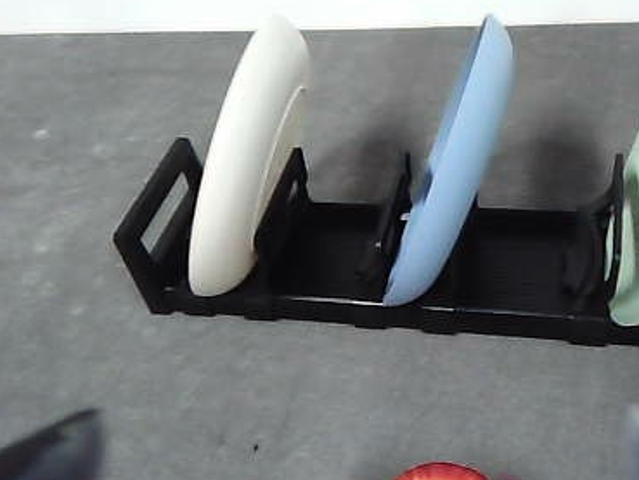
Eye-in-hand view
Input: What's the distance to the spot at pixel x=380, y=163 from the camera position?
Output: 68.4 centimetres
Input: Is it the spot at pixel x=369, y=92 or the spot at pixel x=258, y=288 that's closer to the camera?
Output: The spot at pixel x=258, y=288
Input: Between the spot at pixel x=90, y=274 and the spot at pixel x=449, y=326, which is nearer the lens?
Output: The spot at pixel x=449, y=326
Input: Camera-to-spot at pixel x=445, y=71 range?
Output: 76.9 centimetres
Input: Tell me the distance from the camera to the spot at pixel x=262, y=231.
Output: 54.0 centimetres
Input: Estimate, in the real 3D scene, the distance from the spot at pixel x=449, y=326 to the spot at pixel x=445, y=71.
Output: 33.2 centimetres
